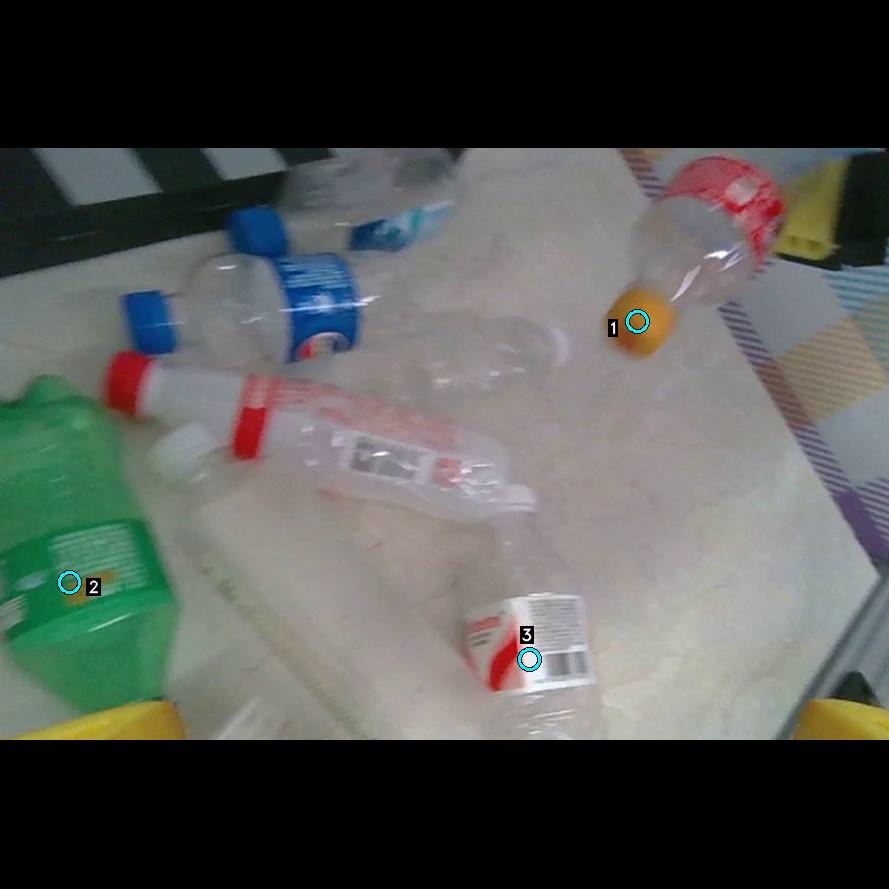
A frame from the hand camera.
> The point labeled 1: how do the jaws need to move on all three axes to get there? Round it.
I'd say 3 inches to the right, 1 inch up and 8 inches forward.
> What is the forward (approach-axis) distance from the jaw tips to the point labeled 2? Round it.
Approximately 5 inches.
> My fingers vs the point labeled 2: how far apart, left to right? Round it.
Approximately 6 inches to the left.
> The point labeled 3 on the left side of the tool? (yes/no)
No
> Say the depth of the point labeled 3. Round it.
12 inches, roughly.
